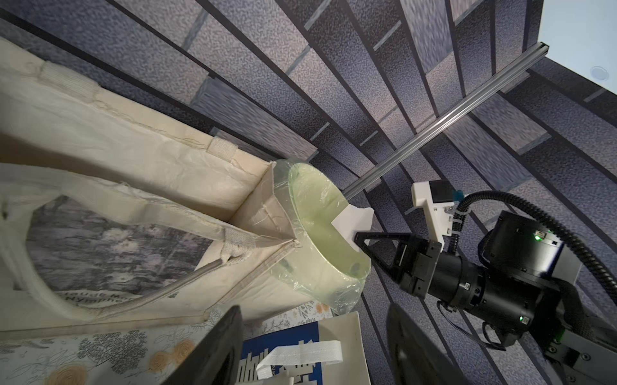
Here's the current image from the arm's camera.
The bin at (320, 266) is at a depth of 34.7 cm.
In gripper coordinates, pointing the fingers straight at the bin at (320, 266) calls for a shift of 1.4 cm right and 16.9 cm down.
